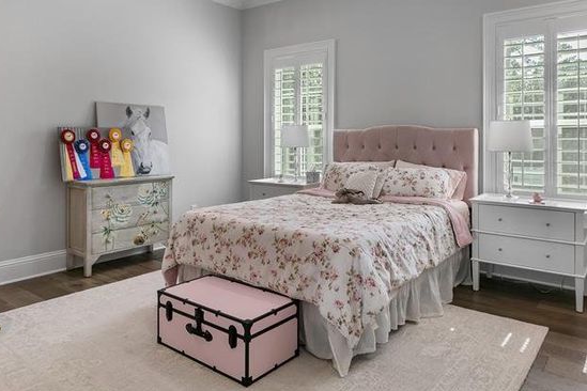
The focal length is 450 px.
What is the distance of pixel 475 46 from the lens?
13.4ft

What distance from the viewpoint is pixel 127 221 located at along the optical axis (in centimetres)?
471

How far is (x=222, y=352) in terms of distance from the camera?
2.56 meters

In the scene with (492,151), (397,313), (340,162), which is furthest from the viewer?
(340,162)

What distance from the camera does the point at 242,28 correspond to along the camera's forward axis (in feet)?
20.2

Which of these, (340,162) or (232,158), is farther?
(232,158)

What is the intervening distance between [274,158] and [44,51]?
9.37ft

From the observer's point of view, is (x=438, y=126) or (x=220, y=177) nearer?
(x=438, y=126)

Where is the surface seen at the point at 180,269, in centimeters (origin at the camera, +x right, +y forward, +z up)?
(-87, 361, -56)

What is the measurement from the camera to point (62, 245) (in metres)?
4.66

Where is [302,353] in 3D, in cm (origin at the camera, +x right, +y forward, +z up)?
(6, 282, -94)

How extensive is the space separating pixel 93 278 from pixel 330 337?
9.15 feet

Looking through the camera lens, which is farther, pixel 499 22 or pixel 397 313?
pixel 499 22

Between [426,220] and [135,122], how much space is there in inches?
133

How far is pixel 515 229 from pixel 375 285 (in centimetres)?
166

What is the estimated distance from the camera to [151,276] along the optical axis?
14.5ft

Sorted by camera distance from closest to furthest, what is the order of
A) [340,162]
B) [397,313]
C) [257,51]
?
1. [397,313]
2. [340,162]
3. [257,51]

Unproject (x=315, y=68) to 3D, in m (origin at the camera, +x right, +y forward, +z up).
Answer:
(0.28, 5.39, 1.57)

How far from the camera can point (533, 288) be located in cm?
386

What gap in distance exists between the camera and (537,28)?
12.1 feet

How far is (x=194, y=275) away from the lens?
3494 mm

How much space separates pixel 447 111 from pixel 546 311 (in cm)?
199

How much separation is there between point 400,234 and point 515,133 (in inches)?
56.2
